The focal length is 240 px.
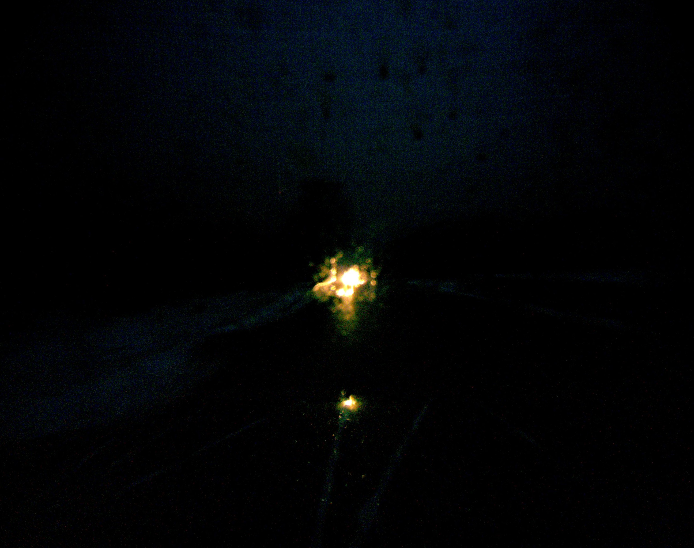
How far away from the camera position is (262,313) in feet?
39.4

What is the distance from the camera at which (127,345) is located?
762 centimetres

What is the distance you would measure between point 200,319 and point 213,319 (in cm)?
115

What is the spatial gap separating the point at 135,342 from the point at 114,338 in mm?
1702

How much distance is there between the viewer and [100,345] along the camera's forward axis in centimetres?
782

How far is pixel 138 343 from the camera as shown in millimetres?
7810

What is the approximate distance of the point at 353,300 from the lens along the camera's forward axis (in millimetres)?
14208

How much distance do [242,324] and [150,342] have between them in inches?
109

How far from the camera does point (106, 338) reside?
8.78 meters

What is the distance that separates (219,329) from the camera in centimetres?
859

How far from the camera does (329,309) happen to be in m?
11.1

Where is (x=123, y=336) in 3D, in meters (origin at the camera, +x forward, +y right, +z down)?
(9.01, -8.31, 2.20)

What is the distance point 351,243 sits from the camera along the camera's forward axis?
3767 centimetres

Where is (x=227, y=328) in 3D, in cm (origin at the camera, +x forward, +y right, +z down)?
(855, -424, 180)

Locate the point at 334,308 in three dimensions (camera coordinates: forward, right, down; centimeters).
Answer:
(1165, -65, 150)

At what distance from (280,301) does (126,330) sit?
796 centimetres
